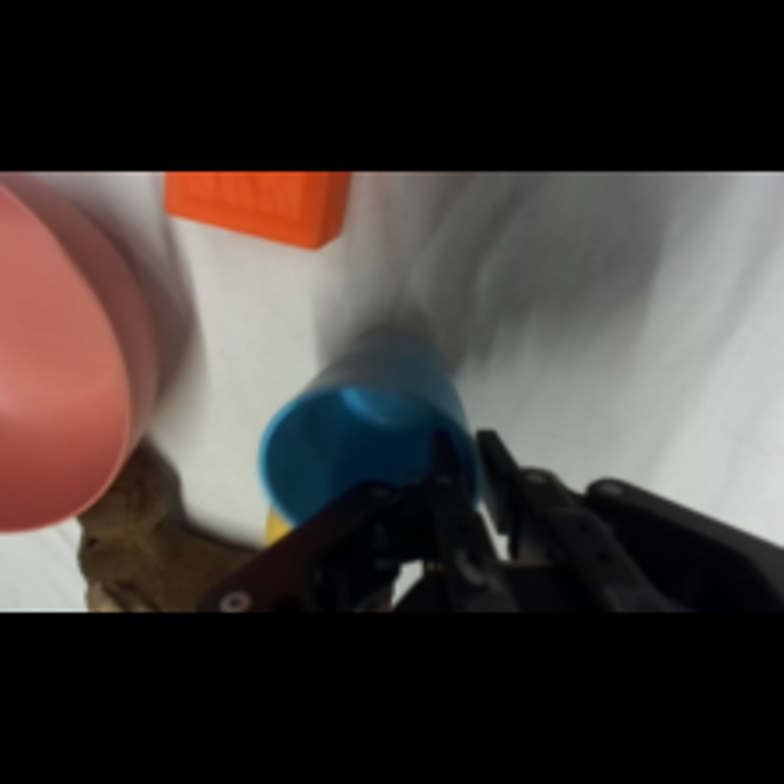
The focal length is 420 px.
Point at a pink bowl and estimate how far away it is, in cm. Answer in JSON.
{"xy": [78, 348], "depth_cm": 22.5}
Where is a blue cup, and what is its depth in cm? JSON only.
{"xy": [372, 414], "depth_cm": 21.5}
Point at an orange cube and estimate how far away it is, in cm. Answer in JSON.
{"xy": [295, 208], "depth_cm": 14.2}
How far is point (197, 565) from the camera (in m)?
0.243
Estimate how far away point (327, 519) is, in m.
0.102
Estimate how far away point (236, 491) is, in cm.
25.7
